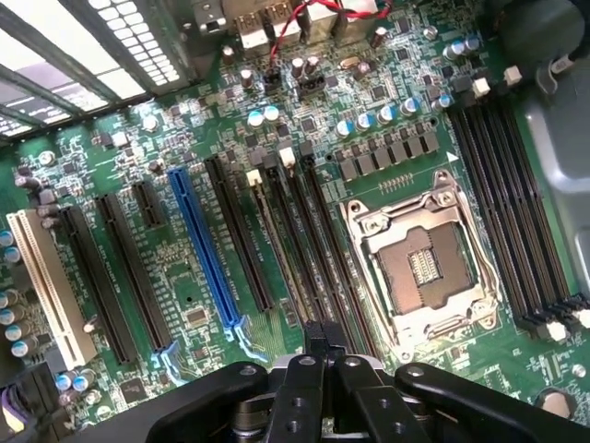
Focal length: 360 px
Q: Please report the distance between the lens and the ram near (284, 249). In cm, please.
A: Roughly 20.9cm
Q: Please report the distance between the lens and the point at (58, 403). In cm, please.
A: Roughly 19.5cm
Q: Please report the distance between the lens and the point at (395, 89). In cm, please.
A: Roughly 21.3cm
Q: Please report the distance between the lens and the point at (549, 242). In cm, please.
A: Roughly 22.1cm
Q: Please report the distance between the lens and the point at (376, 63). In cm, please.
A: Roughly 21.1cm
Q: Please report the distance between the lens and the point at (176, 269). In cm, please.
A: Roughly 20.5cm
